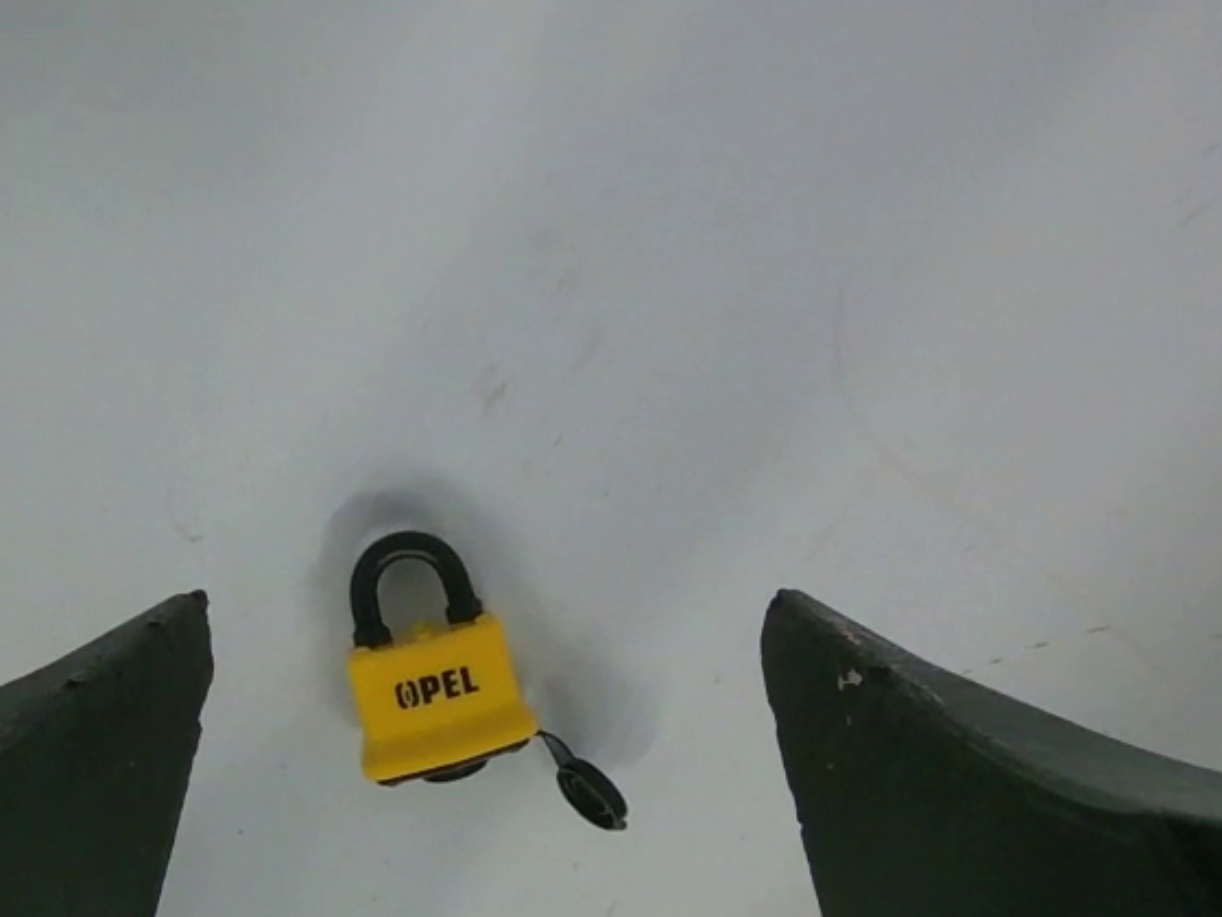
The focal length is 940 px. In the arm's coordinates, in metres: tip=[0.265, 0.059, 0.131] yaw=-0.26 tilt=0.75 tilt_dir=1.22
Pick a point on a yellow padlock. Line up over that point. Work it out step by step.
Yellow padlock: at (581, 793)
Spot straight below the gripper: (451, 514)
Offset right in the image: about 0.036 m
Offset up in the image: about -0.080 m
Image right, in the arm's axes = (cos(yaw), sin(yaw)) = (cos(-0.26), sin(-0.26)) = (0.966, -0.257)
Image up, in the arm's axes = (-sin(yaw), cos(yaw)) = (0.257, 0.966)
Move = offset right * image right + offset up * image up = 0.036 * (0.966, -0.257) + (-0.080) * (0.257, 0.966) = (0.014, -0.087) m
New position = tip + move = (0.265, 0.059) + (0.014, -0.087) = (0.279, -0.028) m
Length of the move = sqrt(0.014^2 + (-0.087)^2) = 0.088 m
Lined up before the move (within 0.02 m)? 0.088 >= 0.02, so no
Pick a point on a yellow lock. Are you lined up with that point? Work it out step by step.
Yellow lock: at (439, 695)
Spot straight below the gripper: (451, 514)
Offset right in the image: about -0.005 m
Offset up in the image: about -0.045 m
Image right, in the arm's axes = (cos(yaw), sin(yaw)) = (cos(-0.26), sin(-0.26)) = (0.966, -0.257)
Image up, in the arm's axes = (-sin(yaw), cos(yaw)) = (0.257, 0.966)
Move = offset right * image right + offset up * image up = -0.005 * (0.966, -0.257) + (-0.045) * (0.257, 0.966) = (-0.016, -0.042) m
New position = tip + move = (0.265, 0.059) + (-0.016, -0.042) = (0.249, 0.017) m
Length of the move = sqrt((-0.016)^2 + (-0.042)^2) = 0.045 m
Lined up (within 0.02 m)? 0.045 >= 0.02, so no
